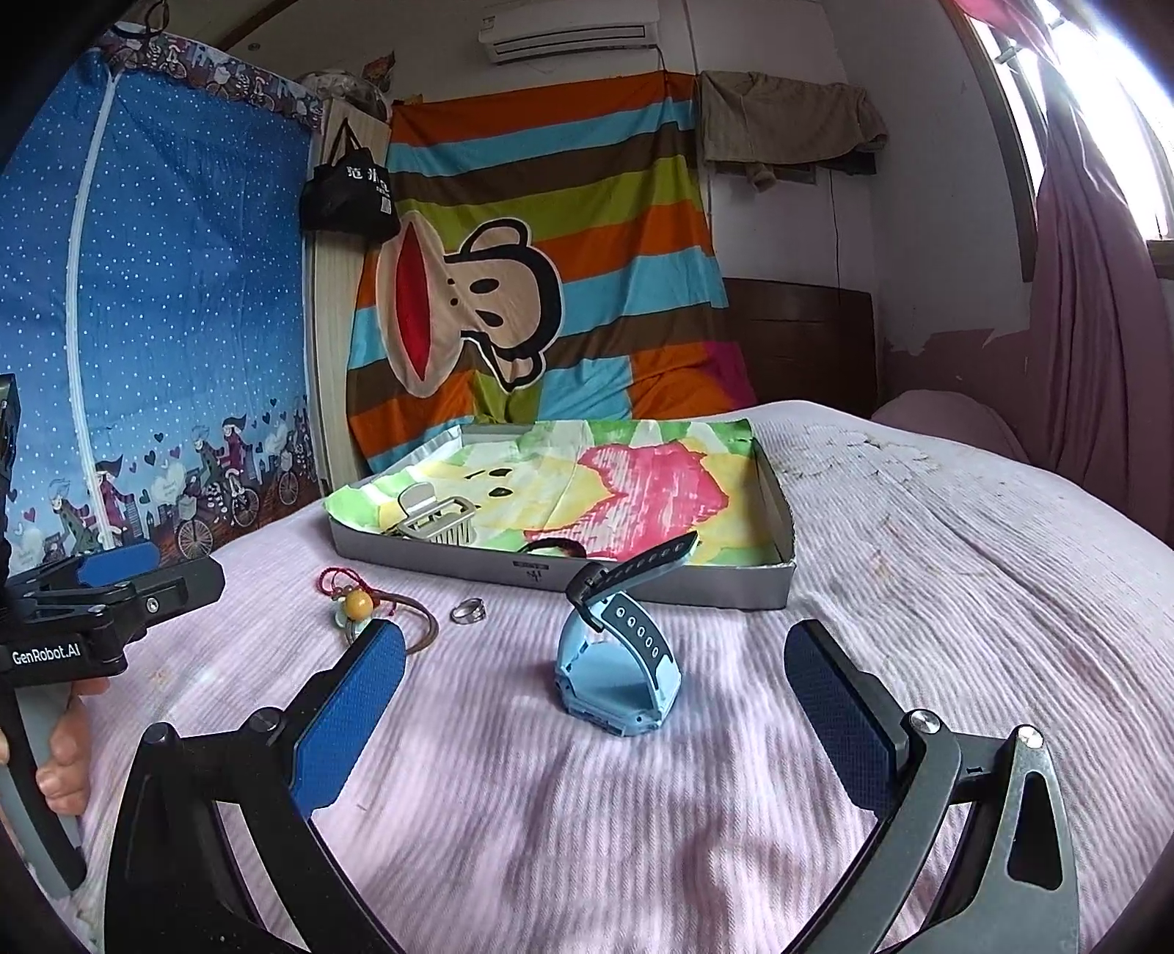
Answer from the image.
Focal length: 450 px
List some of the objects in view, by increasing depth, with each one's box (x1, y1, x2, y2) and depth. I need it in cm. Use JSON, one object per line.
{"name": "light blue wristwatch", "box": [555, 531, 698, 736], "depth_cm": 19.6}
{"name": "shallow gray box", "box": [329, 425, 795, 611], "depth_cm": 24.8}
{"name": "silver ring", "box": [449, 597, 486, 625], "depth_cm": 25.6}
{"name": "black hair tie", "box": [518, 537, 587, 559], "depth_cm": 32.8}
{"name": "black tote bag", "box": [299, 119, 400, 244], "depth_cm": 93.7}

